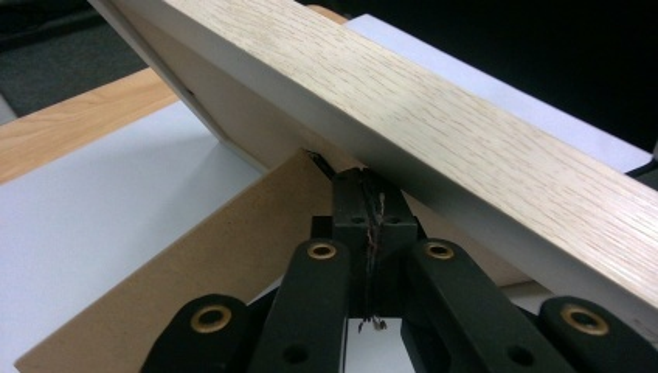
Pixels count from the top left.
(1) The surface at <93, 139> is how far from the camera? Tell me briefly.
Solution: Maybe 32.0 centimetres.
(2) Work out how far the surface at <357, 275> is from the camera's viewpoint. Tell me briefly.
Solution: I'd estimate 8.2 centimetres.
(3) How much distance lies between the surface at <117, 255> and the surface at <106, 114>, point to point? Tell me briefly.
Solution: Roughly 18.2 centimetres.
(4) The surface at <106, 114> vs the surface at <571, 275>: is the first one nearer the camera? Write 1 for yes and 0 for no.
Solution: 0
